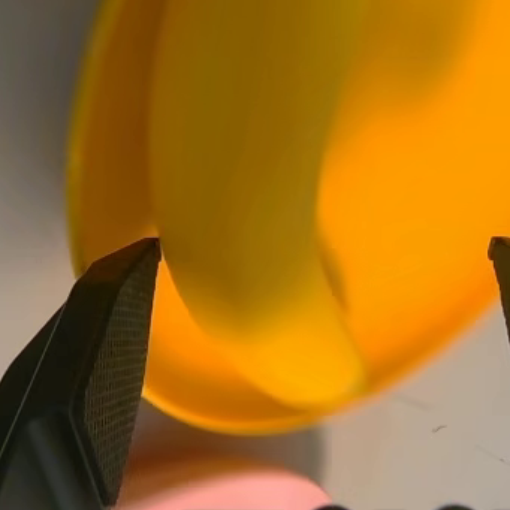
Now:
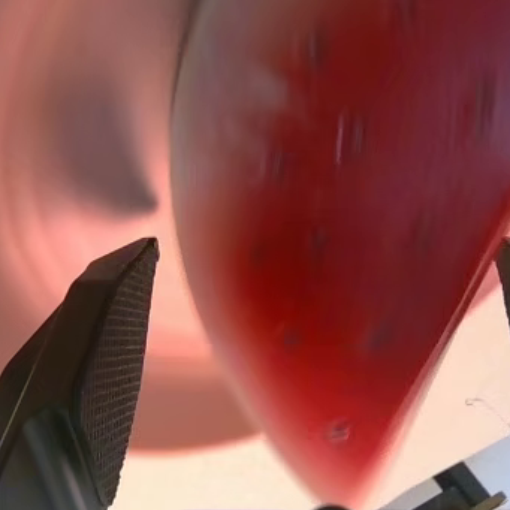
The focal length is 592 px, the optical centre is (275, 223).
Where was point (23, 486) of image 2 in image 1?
on the gripper
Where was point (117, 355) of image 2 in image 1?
on the gripper
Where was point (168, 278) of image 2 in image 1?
out of view
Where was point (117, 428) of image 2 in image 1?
on the gripper
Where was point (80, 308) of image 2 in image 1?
on the gripper
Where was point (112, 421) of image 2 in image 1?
on the gripper
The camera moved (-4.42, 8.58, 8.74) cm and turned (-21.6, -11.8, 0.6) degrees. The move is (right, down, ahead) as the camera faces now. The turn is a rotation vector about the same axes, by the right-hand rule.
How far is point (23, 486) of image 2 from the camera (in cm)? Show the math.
In image 1: it moves with the camera, so can't triangulate
Depth ≈ 7.4 cm
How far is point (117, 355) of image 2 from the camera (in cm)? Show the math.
In image 1: it moves with the camera, so can't triangulate
Depth ≈ 9.9 cm
